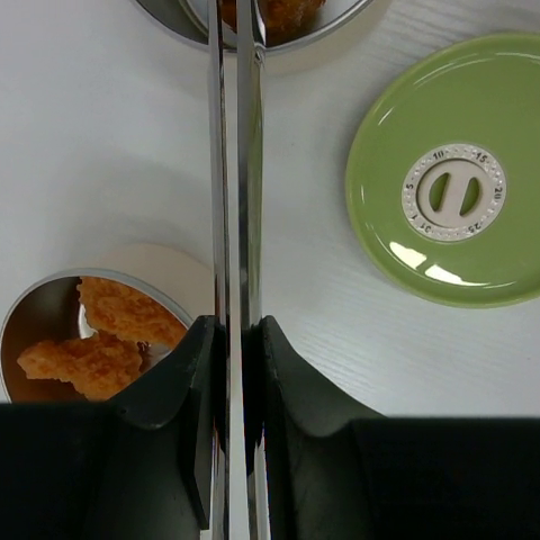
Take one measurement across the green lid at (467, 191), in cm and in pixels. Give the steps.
True size ≈ 11.3 cm
Endpoints: (467, 42), (467, 306)
Size in pixels = 306 - 42 = 264 px
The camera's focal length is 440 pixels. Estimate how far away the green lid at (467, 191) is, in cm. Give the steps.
Distance from the camera = focal length * true size / size in pixels = 440 * 11.3 / 264 = 18.8 cm
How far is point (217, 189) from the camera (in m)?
0.23
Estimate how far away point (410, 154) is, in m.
0.19
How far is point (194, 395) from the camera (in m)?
0.08
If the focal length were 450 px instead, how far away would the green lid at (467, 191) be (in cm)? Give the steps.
Distance from the camera = focal length * true size / size in pixels = 450 * 11.3 / 264 = 19.3 cm
